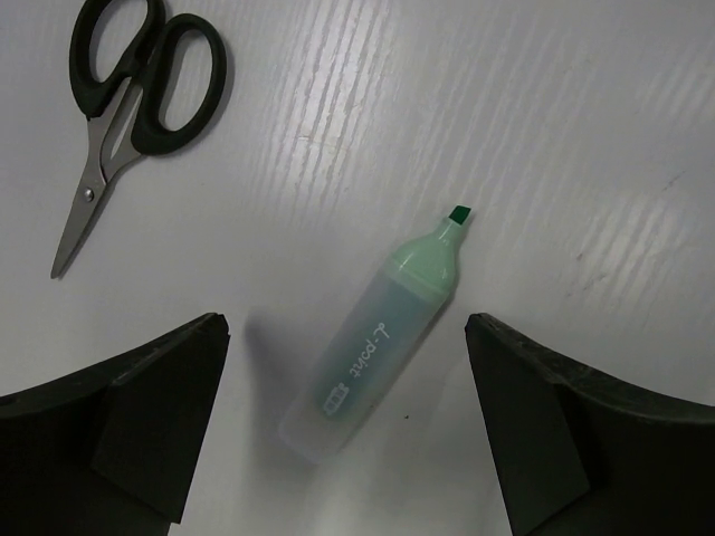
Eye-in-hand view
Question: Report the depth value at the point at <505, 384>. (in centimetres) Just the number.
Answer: 11.0

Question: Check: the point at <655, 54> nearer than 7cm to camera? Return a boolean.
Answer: false

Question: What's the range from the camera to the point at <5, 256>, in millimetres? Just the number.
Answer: 181

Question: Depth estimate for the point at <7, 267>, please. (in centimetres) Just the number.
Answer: 18.1

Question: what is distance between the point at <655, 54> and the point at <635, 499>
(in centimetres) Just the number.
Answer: 12.7

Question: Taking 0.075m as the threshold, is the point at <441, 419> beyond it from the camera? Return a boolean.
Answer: true

